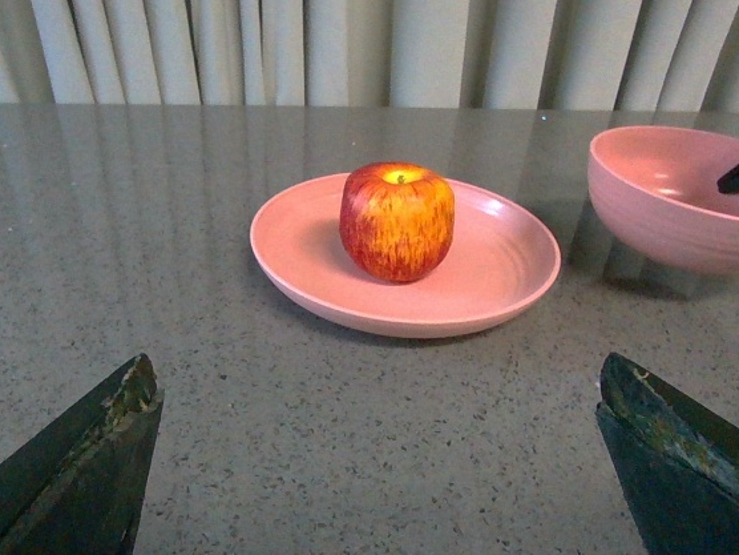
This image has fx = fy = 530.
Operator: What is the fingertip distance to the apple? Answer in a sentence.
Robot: The straight-line distance between the gripper tips and the apple is 201 mm.
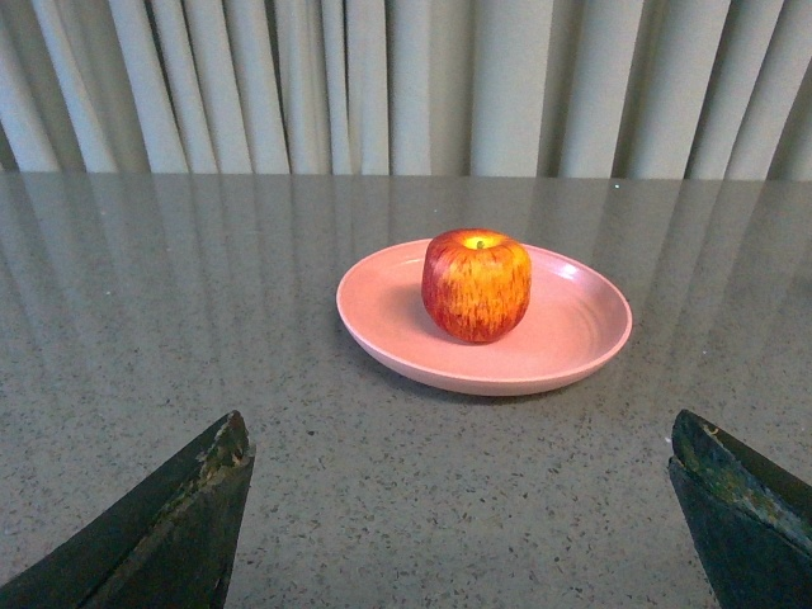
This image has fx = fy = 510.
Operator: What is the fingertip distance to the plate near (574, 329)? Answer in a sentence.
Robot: The straight-line distance between the gripper tips and the plate is 268 mm.
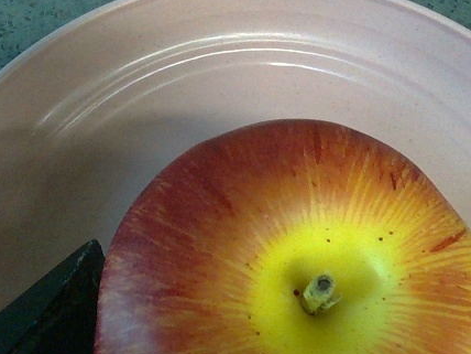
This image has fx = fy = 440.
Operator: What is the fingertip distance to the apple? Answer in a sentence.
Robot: The straight-line distance between the gripper tips and the apple is 34 mm.
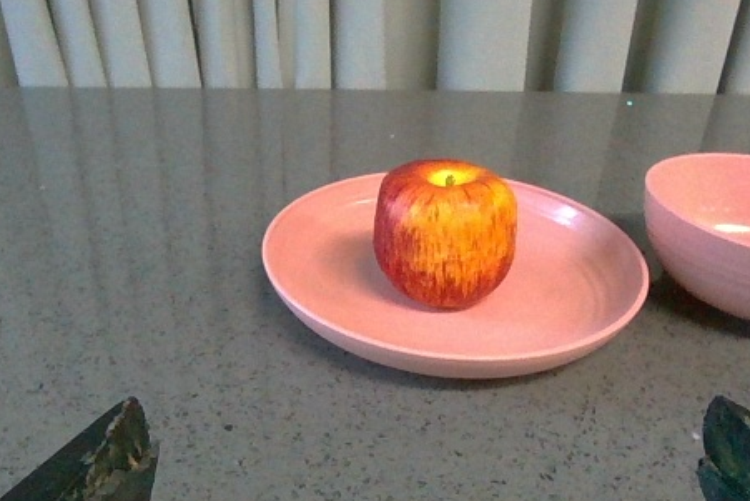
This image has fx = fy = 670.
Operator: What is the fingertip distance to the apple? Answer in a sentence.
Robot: The straight-line distance between the gripper tips and the apple is 202 mm.
